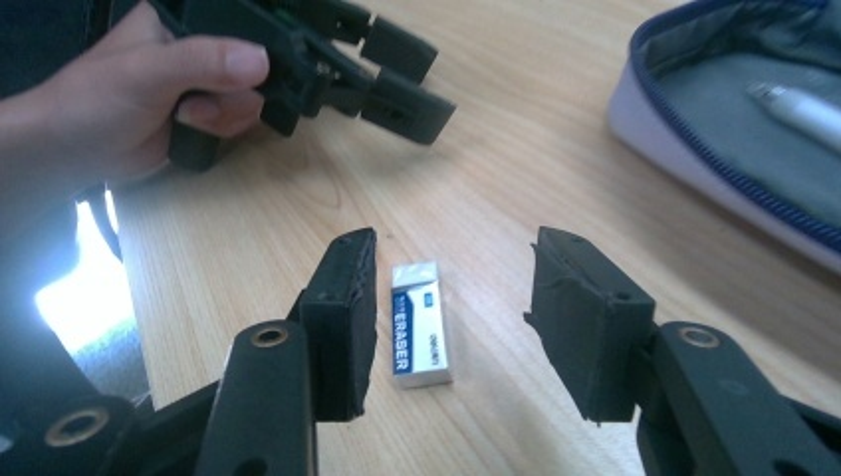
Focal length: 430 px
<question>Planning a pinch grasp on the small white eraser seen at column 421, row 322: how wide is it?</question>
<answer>1.7 cm</answer>
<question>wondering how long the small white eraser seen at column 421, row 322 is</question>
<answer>4.4 cm</answer>
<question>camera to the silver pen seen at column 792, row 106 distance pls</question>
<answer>17.2 cm</answer>
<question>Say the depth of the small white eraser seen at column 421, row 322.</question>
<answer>14.5 cm</answer>
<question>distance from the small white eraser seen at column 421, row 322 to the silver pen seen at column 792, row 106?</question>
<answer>17.2 cm</answer>
